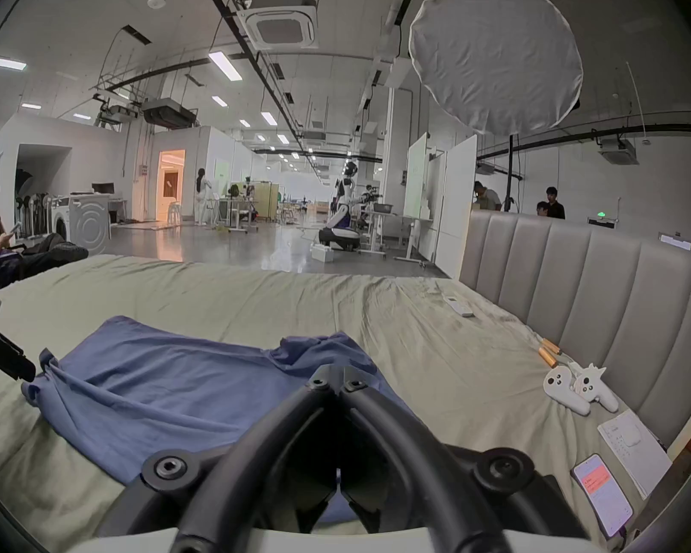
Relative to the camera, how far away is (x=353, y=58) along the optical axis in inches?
182.19

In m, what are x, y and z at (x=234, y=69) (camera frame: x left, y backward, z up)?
(2.116, -3.158, 3.941)

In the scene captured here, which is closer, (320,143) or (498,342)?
(498,342)

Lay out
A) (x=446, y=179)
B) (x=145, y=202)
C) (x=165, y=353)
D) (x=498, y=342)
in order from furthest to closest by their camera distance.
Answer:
1. (x=145, y=202)
2. (x=446, y=179)
3. (x=498, y=342)
4. (x=165, y=353)

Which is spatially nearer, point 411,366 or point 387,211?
point 411,366

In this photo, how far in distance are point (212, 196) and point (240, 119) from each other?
282.0cm

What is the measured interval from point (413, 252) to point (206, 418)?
4.561 meters

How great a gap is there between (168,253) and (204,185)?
3830 millimetres

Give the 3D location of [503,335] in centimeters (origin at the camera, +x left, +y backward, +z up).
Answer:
(-45.3, -59.3, -17.3)

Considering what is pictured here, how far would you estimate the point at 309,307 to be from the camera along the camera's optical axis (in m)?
0.691

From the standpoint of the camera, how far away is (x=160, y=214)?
19.118 ft

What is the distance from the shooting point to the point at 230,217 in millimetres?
5636

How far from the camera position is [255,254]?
3.526 m

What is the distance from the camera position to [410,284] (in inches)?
39.53

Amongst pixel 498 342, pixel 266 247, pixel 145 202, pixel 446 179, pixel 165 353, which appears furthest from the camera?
pixel 145 202

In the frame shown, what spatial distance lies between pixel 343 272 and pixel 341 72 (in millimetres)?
6036

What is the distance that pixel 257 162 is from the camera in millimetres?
6801

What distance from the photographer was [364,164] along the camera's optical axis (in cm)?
694.6

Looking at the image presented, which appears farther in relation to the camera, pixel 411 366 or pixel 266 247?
pixel 266 247

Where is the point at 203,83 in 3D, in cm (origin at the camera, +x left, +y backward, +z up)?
(416.9, -476.9, 562.3)

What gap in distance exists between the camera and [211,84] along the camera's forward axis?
4927mm

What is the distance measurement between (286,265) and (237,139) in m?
6.407

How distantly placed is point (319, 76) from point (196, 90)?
3.739 m
